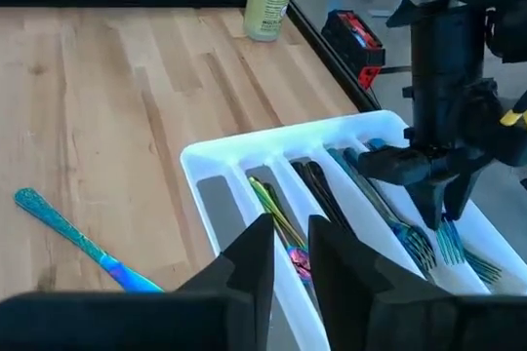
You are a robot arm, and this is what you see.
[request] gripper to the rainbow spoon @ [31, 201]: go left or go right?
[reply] Left
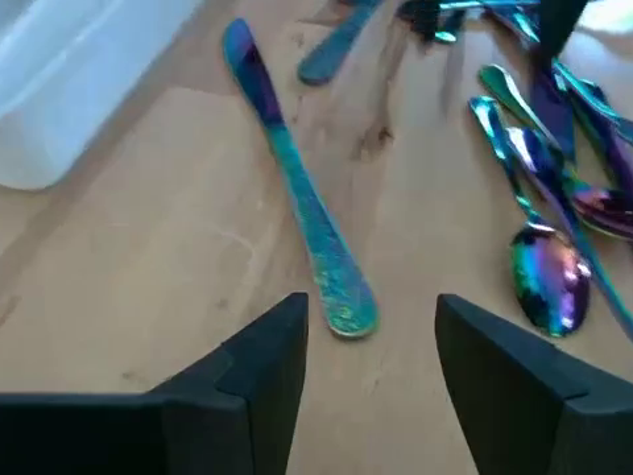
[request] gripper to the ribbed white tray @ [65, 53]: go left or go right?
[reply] Left
